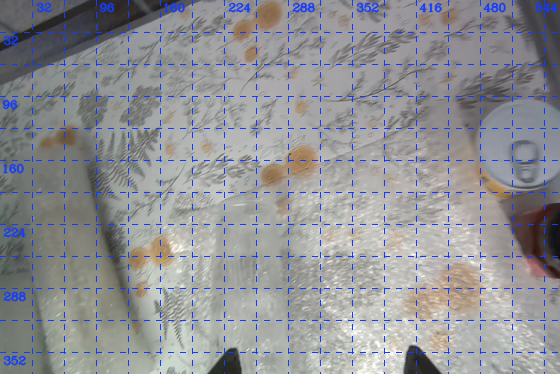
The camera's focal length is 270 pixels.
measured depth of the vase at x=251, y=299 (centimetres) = 33
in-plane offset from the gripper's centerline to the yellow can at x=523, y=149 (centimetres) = 17 right, then 3 up
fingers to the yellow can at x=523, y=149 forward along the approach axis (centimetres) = 17
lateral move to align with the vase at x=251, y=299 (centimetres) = 8 left
